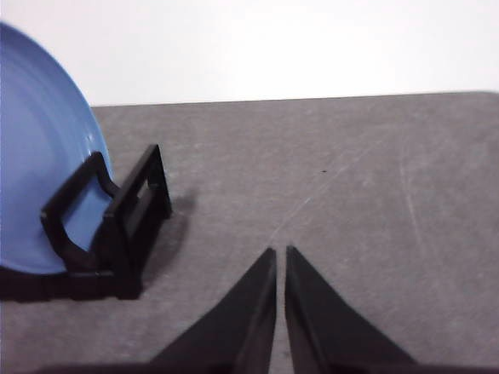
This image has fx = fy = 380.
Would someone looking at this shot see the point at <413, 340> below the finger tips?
yes
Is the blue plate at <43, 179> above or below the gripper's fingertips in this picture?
above
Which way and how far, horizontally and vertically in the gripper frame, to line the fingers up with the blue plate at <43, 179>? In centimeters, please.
left 20 centimeters / down 6 centimeters
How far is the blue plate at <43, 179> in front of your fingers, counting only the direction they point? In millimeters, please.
around 202 millimeters
